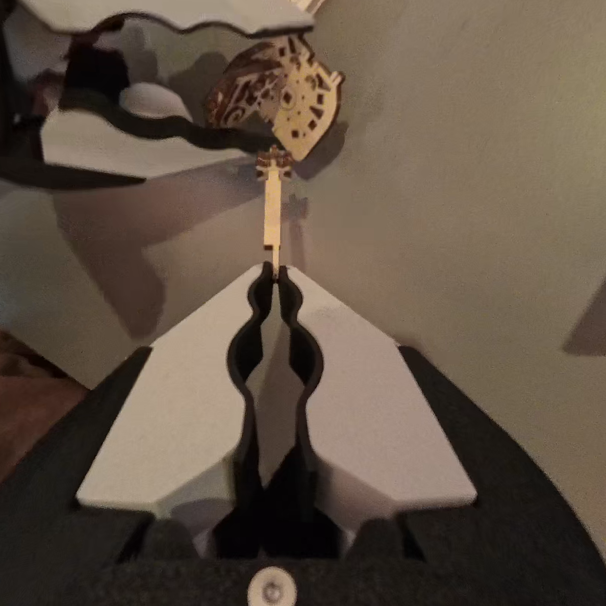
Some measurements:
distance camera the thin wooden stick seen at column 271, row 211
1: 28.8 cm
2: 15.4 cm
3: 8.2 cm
2
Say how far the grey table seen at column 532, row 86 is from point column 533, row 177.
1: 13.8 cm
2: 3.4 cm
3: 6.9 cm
2
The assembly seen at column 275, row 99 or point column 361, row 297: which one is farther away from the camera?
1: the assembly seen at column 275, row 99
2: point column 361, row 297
2
